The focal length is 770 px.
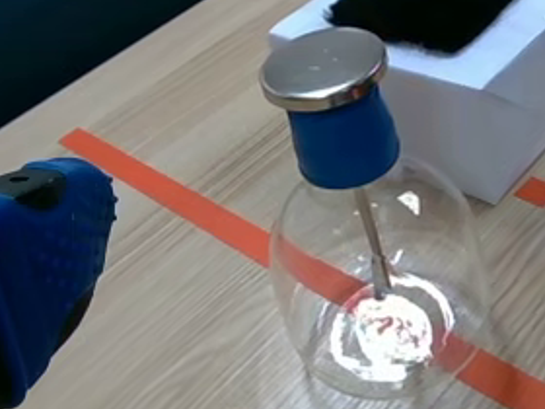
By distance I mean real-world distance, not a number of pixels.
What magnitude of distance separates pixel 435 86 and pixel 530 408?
0.539ft

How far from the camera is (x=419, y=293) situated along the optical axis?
300 millimetres

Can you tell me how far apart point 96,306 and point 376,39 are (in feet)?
0.794

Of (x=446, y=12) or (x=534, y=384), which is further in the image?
(x=446, y=12)

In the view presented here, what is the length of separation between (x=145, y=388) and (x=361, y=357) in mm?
122

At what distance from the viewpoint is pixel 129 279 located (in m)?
0.448

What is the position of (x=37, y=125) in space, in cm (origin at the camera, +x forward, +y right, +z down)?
(60.5, -17.8, -6.1)

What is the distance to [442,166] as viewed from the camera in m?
0.421

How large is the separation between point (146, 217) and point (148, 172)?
0.154 ft

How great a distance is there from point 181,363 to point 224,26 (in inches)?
13.78

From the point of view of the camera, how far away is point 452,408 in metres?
0.330

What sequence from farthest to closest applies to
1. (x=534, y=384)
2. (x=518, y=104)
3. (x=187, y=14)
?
(x=187, y=14) → (x=518, y=104) → (x=534, y=384)

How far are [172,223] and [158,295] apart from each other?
0.059 m

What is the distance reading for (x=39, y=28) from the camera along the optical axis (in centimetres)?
67.9

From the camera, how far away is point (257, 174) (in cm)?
49.1

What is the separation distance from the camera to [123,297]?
1.437 ft

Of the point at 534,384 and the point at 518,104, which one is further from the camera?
the point at 518,104

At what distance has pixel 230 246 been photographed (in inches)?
17.56

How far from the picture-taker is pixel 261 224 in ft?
1.489

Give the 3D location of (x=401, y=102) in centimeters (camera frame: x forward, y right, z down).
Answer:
(41.0, 7.0, -5.5)

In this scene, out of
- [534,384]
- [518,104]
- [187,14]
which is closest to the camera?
[534,384]

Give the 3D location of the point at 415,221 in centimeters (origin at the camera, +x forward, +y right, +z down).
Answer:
(29.2, 5.5, 0.6)
